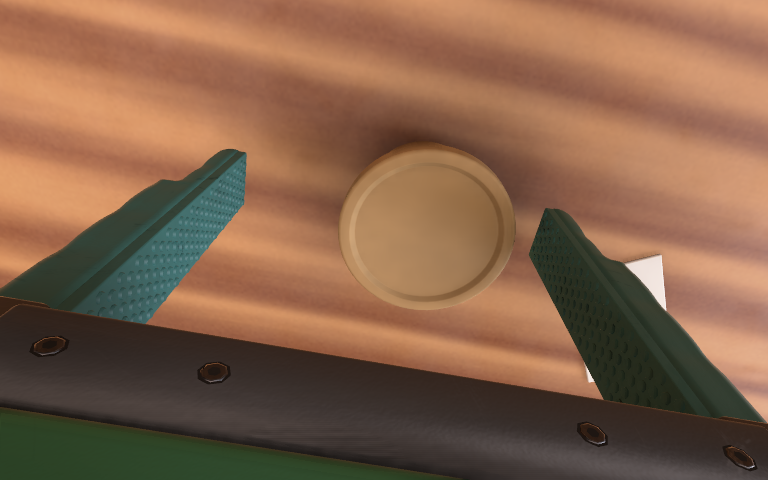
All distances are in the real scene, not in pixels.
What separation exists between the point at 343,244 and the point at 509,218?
0.228 feet

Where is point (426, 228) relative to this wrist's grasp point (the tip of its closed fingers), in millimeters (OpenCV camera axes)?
(14, 10, -9)

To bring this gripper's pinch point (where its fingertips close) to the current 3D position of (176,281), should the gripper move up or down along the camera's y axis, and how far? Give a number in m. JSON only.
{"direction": "down", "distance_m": 0.028}

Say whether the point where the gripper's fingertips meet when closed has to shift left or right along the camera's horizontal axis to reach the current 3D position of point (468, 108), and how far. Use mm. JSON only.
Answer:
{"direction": "right", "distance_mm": 37}

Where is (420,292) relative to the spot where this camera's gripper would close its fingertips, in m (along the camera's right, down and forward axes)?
(0.012, 0.039, 0.005)

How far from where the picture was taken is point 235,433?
2.44 inches

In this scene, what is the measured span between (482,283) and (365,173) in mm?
70

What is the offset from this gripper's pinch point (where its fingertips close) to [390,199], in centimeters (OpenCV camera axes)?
(-0.1, -0.1, -1.4)

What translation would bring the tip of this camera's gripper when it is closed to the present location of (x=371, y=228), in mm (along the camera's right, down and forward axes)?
(-9, 10, -8)

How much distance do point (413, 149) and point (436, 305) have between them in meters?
0.072

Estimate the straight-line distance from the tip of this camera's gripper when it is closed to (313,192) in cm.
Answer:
6.0

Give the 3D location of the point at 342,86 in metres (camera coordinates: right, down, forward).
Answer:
(-0.020, -0.073, 0.226)

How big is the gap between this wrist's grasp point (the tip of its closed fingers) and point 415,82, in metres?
0.062

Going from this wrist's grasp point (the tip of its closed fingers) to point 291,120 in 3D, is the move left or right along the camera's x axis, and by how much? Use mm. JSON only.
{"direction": "left", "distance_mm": 50}

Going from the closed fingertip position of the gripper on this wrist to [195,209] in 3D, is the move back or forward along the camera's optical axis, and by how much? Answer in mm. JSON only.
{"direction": "back", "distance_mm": 59}

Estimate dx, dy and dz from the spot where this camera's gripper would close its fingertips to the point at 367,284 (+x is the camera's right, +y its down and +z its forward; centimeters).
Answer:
(-1.1, 3.5, 0.2)

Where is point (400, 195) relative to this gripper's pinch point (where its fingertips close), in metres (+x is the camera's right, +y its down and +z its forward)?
(0.003, -0.003, -0.015)

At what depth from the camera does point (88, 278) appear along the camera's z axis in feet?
0.339

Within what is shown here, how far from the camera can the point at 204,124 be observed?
0.774 ft

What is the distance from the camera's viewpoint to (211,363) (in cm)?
7.2
